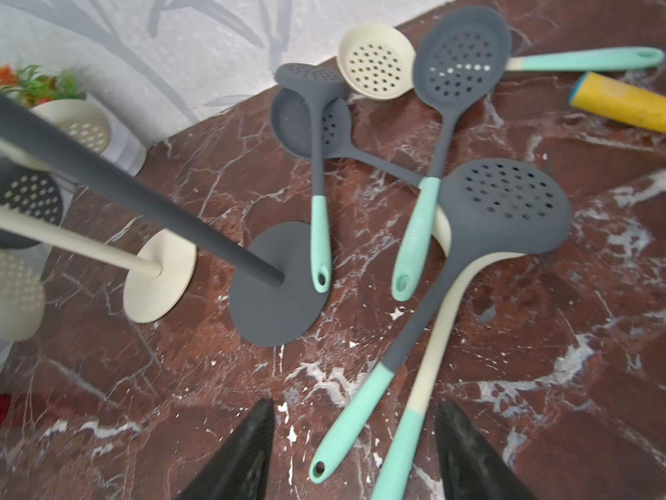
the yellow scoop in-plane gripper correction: 21 cm to the right, 9 cm up
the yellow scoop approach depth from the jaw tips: 20 cm
